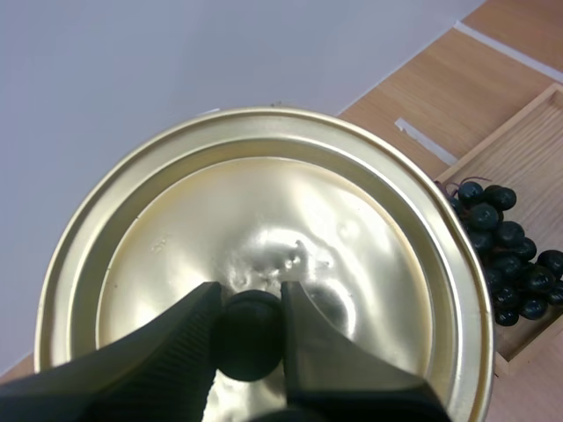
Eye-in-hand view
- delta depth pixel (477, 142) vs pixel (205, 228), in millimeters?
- Approximately 230 millimetres.
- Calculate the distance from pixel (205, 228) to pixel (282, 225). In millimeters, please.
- Approximately 33 millimetres.
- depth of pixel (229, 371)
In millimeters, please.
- Approximately 110 millimetres.
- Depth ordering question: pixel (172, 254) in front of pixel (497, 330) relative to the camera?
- Yes.
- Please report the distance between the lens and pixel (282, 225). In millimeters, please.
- Approximately 146 millimetres.
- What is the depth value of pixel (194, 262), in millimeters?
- Approximately 145 millimetres.
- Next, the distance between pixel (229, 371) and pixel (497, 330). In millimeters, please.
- Approximately 274 millimetres.
